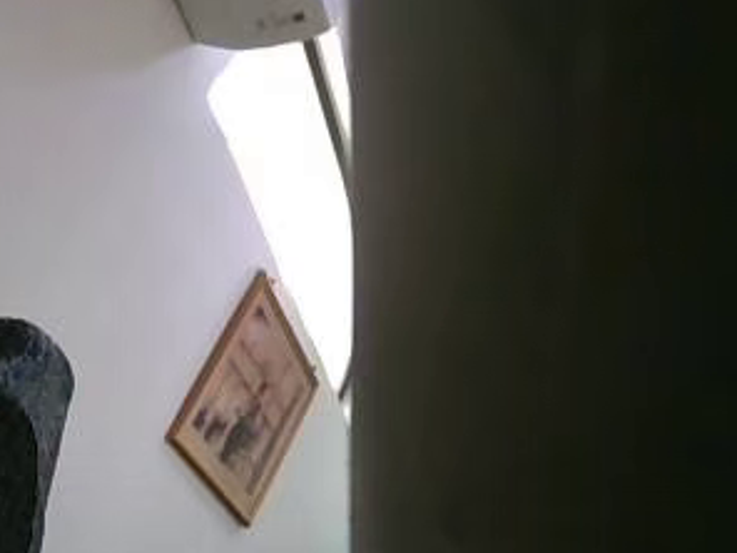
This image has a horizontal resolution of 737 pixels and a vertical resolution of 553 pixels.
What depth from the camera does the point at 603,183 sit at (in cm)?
8.1

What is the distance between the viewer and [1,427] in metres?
0.077

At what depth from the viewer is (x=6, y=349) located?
0.086 metres

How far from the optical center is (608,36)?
0.081 m

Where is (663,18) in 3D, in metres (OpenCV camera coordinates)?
(0.022, -0.019, 0.076)

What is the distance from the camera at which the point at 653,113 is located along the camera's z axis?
77 millimetres

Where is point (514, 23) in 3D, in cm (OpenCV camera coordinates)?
(1.3, -2.3, 9.2)

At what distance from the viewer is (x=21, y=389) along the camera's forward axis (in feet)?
0.269

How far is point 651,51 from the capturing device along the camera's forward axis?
0.077 metres

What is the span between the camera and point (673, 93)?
7.6 centimetres

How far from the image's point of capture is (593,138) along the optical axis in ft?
0.270
